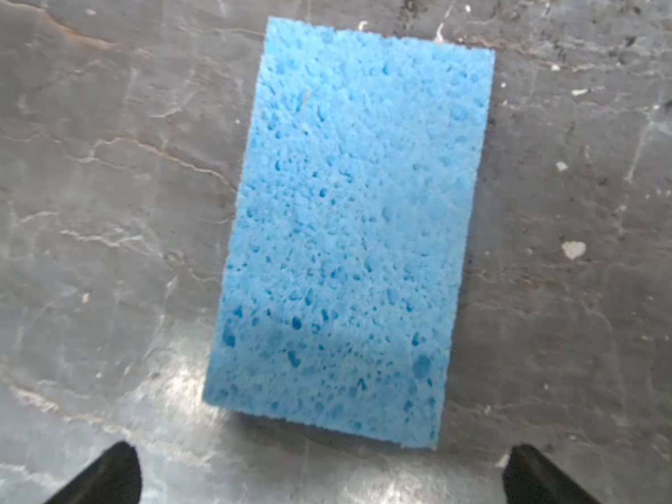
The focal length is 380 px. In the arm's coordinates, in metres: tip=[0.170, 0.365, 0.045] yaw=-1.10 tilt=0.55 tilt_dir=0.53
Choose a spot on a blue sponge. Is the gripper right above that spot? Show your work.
Blue sponge: at (368, 118)
Spot straight below the gripper: (333, 429)
Gap right in the image: about 0.011 m
Gap up in the image: about 0.091 m
Image right, in the arm's axes = (cos(yaw), sin(yaw)) = (cos(-1.10), sin(-1.10)) = (0.454, -0.891)
Image up, in the arm's axes = (-sin(yaw), cos(yaw)) = (0.891, 0.454)
Move = gap right * image right + gap up * image up = 0.011 * (0.454, -0.891) + 0.091 * (0.891, 0.454) = (0.086, 0.032) m
Target = tip + move = (0.170, 0.365) + (0.086, 0.032) = (0.256, 0.397) m
Length of the move = sqrt(0.086^2 + 0.032^2) = 0.092 m
Lined up (within 0.02 m)? 0.092 >= 0.02, so no
